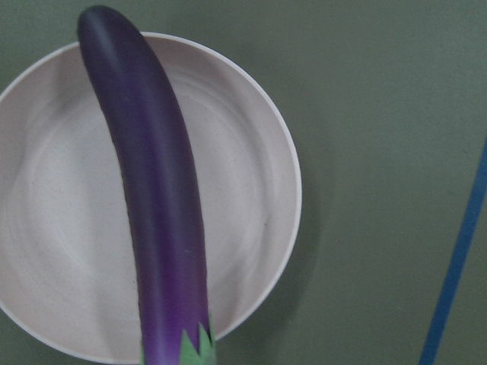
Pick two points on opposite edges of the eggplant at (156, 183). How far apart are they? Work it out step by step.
Physical span ≈ 3.6 cm
Edges: (124, 190), (195, 176)
Span in pixels = √((195 - 124)² + (190 - 176)²) = 72 px
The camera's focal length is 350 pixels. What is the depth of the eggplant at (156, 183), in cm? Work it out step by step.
Depth = focal length × physical span / span in pixels = 350 × 3.6 / 72 = 17.5 cm
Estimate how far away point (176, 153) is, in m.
0.175
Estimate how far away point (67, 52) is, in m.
0.213
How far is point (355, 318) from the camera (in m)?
0.241
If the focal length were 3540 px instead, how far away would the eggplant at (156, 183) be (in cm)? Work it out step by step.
Depth = focal length × physical span / span in pixels = 3540 × 3.6 / 72 = 177.0 cm
